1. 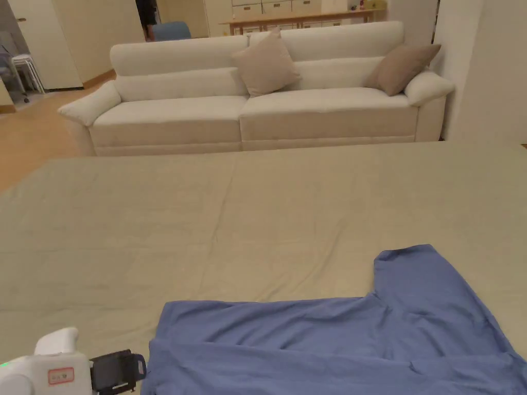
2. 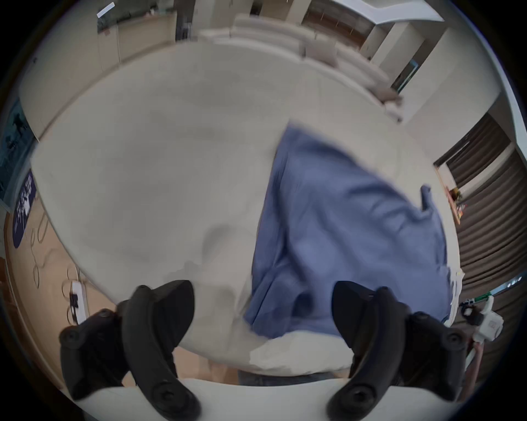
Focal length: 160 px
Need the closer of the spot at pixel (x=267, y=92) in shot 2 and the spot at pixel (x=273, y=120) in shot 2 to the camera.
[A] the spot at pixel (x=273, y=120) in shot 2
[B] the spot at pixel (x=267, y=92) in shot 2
A
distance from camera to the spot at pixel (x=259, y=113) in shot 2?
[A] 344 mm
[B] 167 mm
A
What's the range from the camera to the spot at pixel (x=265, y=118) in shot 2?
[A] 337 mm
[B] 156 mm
A
